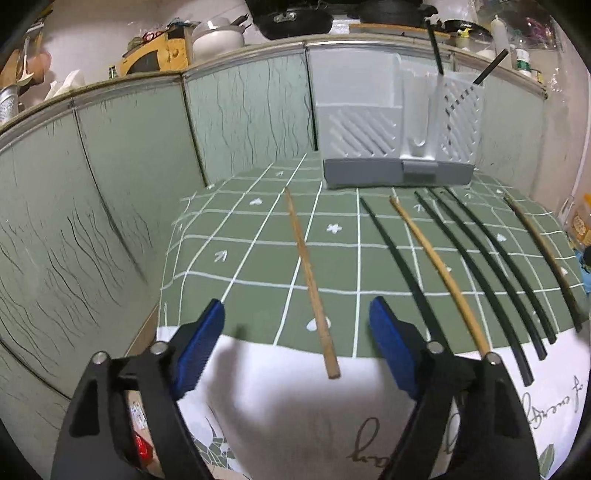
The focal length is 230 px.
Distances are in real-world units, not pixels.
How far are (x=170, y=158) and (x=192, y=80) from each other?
0.299m

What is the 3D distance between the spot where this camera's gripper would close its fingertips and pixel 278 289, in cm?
3.6

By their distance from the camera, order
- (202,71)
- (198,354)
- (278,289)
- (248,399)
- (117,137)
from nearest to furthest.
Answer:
(198,354) → (248,399) → (278,289) → (117,137) → (202,71)

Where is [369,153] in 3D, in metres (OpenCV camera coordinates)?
(0.092, -0.113, 0.254)

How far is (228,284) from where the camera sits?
0.563ft

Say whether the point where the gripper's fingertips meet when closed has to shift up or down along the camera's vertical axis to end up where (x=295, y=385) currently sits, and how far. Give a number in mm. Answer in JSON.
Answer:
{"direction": "down", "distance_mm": 41}

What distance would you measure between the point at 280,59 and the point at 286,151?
1.033ft

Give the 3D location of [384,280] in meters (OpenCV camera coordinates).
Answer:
(0.066, 0.027, 0.159)

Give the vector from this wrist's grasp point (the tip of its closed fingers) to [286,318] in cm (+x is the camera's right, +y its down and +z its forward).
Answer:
(-0.6, 1.4, 1.4)

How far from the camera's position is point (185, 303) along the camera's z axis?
161 mm

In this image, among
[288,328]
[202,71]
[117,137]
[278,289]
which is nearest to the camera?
[288,328]

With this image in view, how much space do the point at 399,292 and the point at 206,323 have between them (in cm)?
12.7

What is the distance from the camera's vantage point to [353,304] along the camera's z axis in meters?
0.148

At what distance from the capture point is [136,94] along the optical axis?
0.427 meters

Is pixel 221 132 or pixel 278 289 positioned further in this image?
pixel 221 132

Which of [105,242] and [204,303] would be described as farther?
[105,242]

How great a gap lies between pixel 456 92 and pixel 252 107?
614mm

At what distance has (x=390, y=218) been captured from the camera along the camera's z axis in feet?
0.718

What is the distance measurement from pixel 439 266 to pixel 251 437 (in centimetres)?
17.4

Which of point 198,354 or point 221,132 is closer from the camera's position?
point 198,354

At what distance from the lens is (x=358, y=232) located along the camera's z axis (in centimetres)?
20.6

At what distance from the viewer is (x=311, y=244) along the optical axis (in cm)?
20.0

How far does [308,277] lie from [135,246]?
1.956ft

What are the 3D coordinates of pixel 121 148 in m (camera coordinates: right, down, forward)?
(-0.469, -0.261, 0.439)

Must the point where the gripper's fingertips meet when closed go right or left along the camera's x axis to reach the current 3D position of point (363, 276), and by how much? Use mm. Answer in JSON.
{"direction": "right", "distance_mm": 51}

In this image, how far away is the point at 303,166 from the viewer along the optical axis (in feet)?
1.211

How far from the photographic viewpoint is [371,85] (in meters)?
0.211
